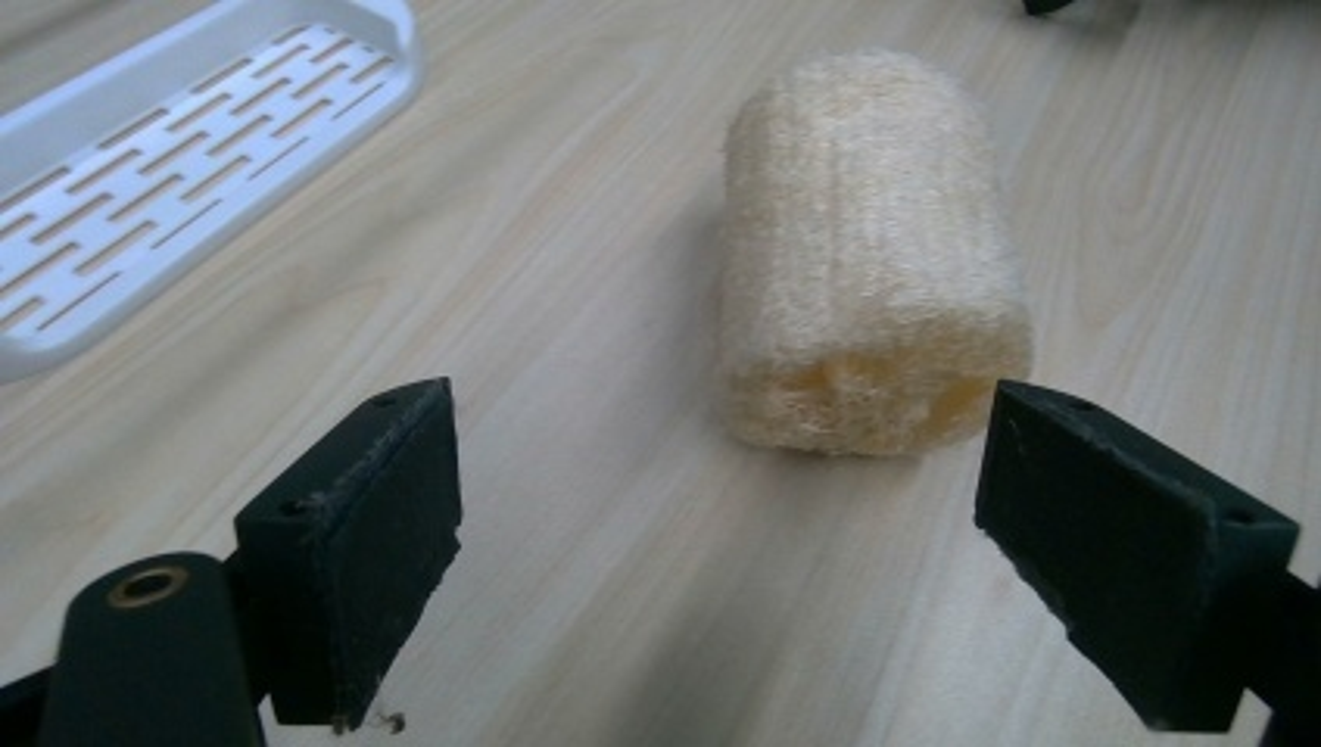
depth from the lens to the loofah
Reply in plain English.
The camera depth at the loofah is 11.7 centimetres.
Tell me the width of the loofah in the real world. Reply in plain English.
To grasp the loofah, the gripper must open about 5.4 centimetres.
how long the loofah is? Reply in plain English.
Based on the photo, the length of the loofah is estimated at 8.7 centimetres.
